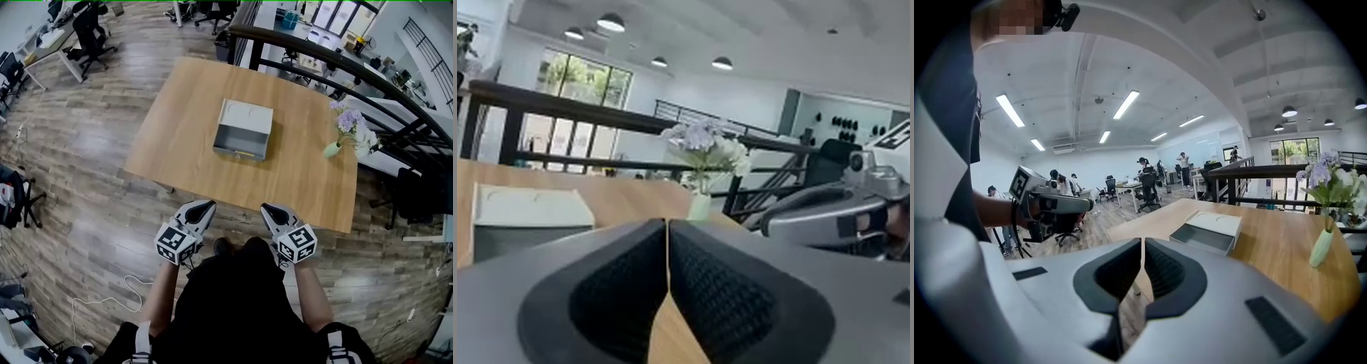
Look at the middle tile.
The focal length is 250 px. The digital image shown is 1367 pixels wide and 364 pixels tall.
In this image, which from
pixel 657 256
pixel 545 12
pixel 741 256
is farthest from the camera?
pixel 545 12

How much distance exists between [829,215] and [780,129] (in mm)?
6997

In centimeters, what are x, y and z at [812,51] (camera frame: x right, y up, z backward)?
(319.7, 292.8, -523.5)

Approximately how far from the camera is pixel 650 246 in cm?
10.4

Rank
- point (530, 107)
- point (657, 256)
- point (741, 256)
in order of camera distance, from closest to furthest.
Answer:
point (741, 256) < point (657, 256) < point (530, 107)

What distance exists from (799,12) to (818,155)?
4.009 meters

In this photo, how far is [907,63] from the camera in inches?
167.47

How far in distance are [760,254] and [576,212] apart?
0.554m

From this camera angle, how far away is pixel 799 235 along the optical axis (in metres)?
0.214

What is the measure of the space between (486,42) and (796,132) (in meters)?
7.811

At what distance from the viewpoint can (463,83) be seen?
153.6 centimetres

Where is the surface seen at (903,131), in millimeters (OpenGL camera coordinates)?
(225, 35, -216)

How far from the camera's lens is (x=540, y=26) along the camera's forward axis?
16.350ft

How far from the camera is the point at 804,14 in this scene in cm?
425.3

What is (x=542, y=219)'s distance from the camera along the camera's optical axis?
1.636 feet

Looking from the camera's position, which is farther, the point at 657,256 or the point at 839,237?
the point at 839,237

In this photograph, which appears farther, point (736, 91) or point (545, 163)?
point (736, 91)

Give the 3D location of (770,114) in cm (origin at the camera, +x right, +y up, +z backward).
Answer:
(235.4, 171.4, -652.2)

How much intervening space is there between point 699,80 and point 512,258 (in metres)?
7.022

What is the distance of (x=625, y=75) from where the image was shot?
20.354ft

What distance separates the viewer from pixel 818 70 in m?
5.262

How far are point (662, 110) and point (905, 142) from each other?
22.054 ft

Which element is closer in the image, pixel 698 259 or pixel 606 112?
pixel 698 259
